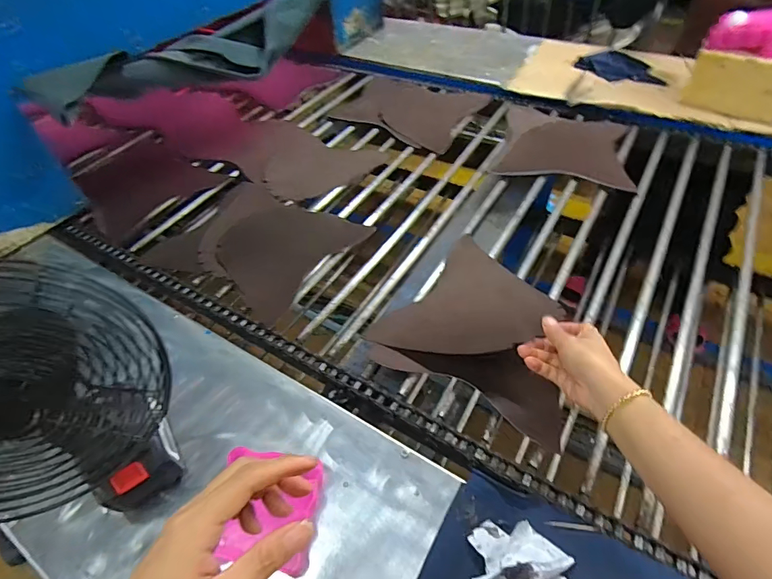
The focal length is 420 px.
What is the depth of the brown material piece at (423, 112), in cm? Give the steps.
Opposite edges: (368, 84), (489, 103)
Actual size ≈ 29.7 cm
Size in the image = sqrt((489 - 368)^2 + (103 - 84)^2) = 122 px
Distance from the camera = focal length * actual size / size in the image = 420 * 29.7 / 122 = 102.2 cm
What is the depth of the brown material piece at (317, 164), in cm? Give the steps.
Opposite edges: (244, 131), (373, 170)
Actual size ≈ 29.7 cm
Size in the image = sqrt((373 - 244)^2 + (170 - 131)^2) = 135 px
Distance from the camera = focal length * actual size / size in the image = 420 * 29.7 / 135 = 92.4 cm
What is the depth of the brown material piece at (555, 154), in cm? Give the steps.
Opposite edges: (492, 167), (636, 186)
Actual size ≈ 30.3 cm
Size in the image = sqrt((636 - 492)^2 + (186 - 167)^2) = 145 px
Distance from the camera = focal length * actual size / size in the image = 420 * 30.3 / 145 = 87.8 cm
